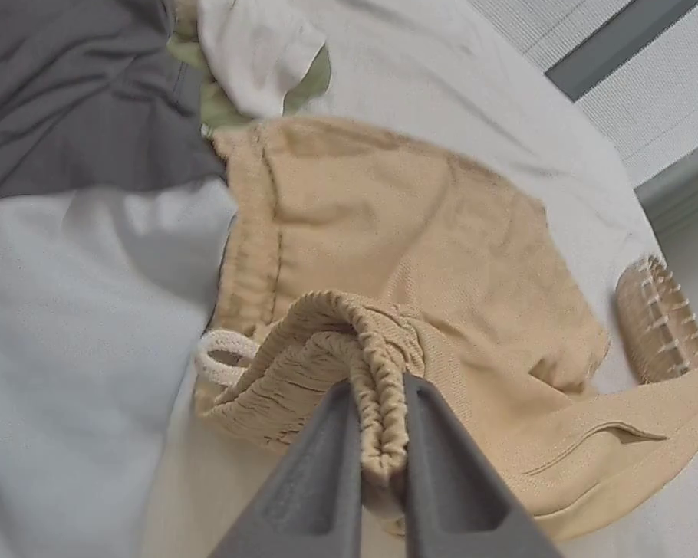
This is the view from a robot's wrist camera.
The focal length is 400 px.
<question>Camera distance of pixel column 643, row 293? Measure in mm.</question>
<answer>483 millimeters</answer>
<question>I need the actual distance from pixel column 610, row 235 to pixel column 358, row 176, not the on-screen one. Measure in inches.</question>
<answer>27.1 inches</answer>
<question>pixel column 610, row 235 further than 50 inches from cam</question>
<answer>no</answer>
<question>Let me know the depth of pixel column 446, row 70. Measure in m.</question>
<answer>0.510 meters</answer>
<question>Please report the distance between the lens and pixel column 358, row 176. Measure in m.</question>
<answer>0.267 meters</answer>
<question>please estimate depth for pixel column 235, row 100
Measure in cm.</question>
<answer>24.8 centimeters</answer>
